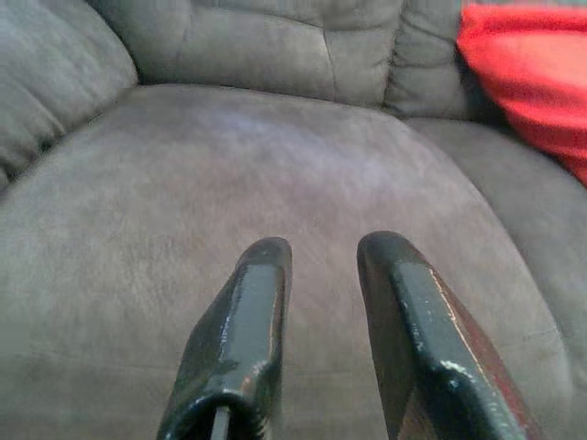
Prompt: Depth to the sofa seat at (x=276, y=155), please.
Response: 375 millimeters from the camera.

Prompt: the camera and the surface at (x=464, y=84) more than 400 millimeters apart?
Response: Yes

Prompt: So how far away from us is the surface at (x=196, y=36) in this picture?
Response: I'd estimate 590 millimeters.

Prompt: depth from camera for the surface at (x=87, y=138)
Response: Somewhere near 371 millimeters.

